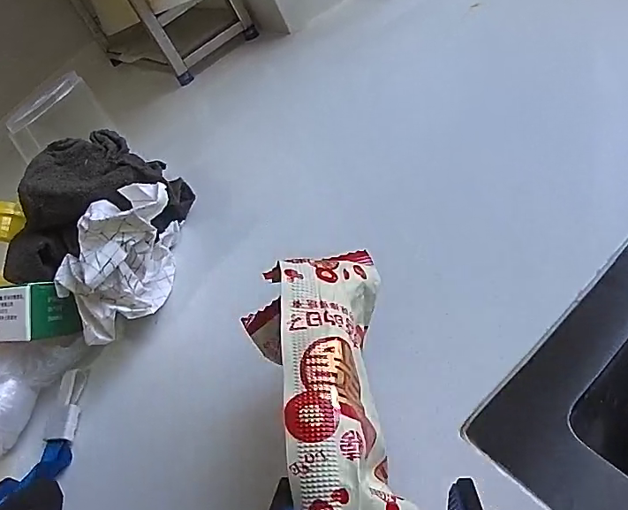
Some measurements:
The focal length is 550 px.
Question: How much distance separates the camera from point 525,331? Tell me briefly.
Answer: About 17.5 centimetres.

Question: Where in the image do you see a red-and-white printed snack wrapper, and how far from the camera (in centimetres)? If something is missing from the image, reply 'not visible'.
Answer: 339,424, 10.9 centimetres

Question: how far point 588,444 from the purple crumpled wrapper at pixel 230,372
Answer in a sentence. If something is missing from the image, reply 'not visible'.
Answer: not visible

